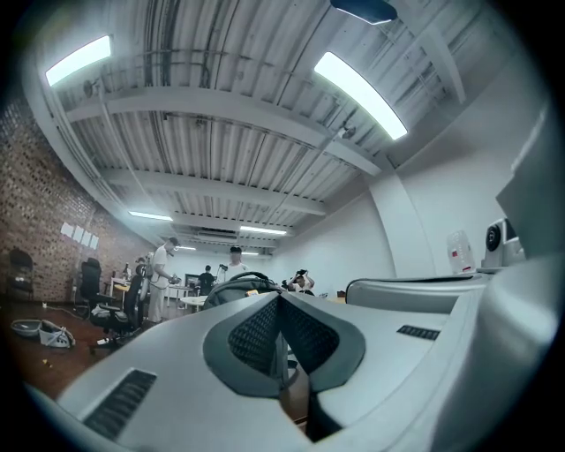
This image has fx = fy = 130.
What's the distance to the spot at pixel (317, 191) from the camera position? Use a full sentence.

The distance between the lens and the spot at pixel (317, 191) is 9.1 ft.

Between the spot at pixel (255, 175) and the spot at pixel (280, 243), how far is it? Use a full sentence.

The spot at pixel (280, 243) and the spot at pixel (255, 175) are 9.5 ft apart.

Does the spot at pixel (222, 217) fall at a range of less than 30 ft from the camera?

Yes

